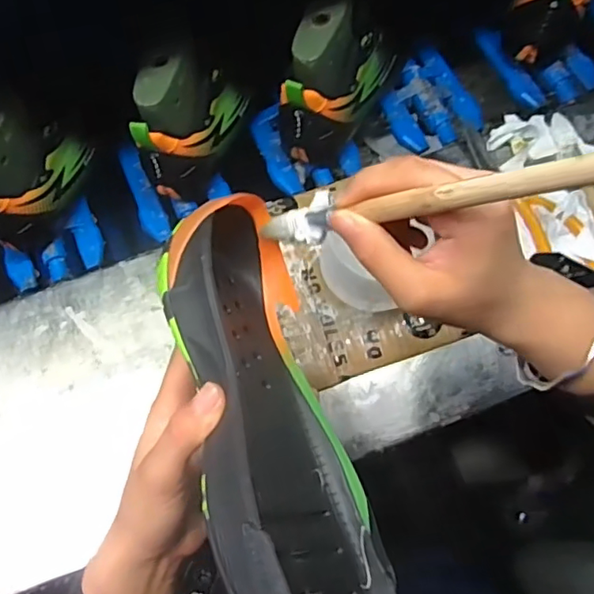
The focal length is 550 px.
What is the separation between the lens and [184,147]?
0.485 meters

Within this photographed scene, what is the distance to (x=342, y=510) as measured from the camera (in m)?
0.278

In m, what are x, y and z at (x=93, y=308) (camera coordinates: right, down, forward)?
(-0.182, 0.010, 0.473)

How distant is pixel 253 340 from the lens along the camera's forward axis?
314mm

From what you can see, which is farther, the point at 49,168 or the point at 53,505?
the point at 49,168

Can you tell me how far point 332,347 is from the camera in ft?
1.557

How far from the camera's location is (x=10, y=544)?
402 mm

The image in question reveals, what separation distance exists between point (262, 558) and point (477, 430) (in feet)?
3.549

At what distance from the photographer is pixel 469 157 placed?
1.881 ft

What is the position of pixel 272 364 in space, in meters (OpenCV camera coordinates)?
(-0.015, 0.039, 0.313)

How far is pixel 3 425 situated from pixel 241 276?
0.258 meters

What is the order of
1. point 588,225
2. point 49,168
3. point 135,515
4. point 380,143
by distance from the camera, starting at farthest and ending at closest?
point 380,143, point 588,225, point 49,168, point 135,515

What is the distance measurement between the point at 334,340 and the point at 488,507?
894mm

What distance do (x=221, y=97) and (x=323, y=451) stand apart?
1.216ft

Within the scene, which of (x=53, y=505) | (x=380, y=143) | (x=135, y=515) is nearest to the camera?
(x=135, y=515)

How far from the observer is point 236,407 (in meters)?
0.241

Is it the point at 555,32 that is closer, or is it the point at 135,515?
the point at 135,515

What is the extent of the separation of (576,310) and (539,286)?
23mm

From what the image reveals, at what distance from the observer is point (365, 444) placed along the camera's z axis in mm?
457

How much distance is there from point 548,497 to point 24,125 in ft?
3.756

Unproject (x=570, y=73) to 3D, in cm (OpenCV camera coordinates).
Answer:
(29.4, -24.4, 67.6)

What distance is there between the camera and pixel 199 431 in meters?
0.241

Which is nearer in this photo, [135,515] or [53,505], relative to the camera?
[135,515]
